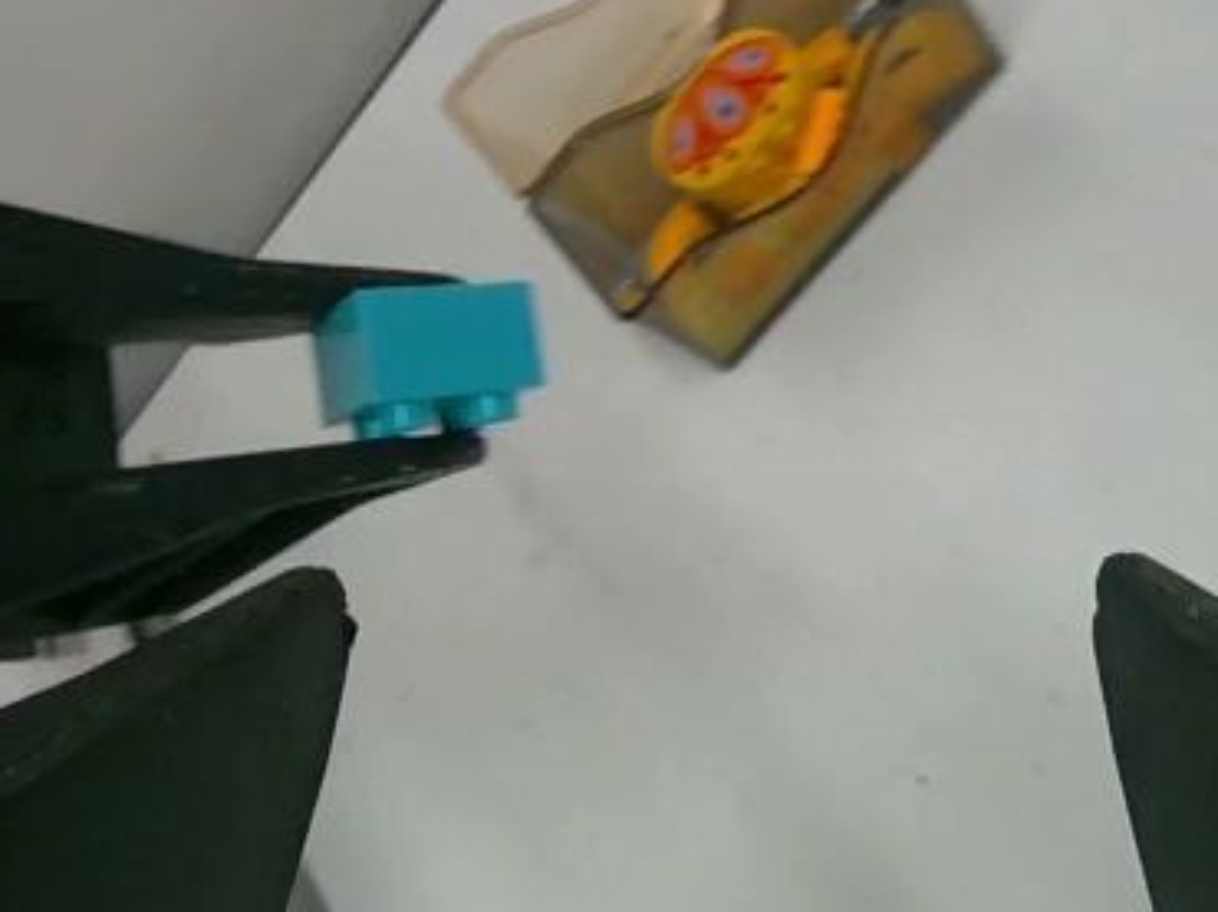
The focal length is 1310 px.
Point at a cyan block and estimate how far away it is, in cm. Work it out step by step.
Position in the image: (416, 360)
Edges: (321, 371), (536, 345)
Span in pixels = √((536 − 321)² + (371 − 345)²) = 217 px
True span ≈ 3.8 cm
Depth = focal length × true span / span in pixels = 1310 × 3.8 / 217 = 22.9 cm
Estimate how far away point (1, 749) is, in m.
0.093
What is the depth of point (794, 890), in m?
0.410
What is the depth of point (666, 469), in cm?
49.0
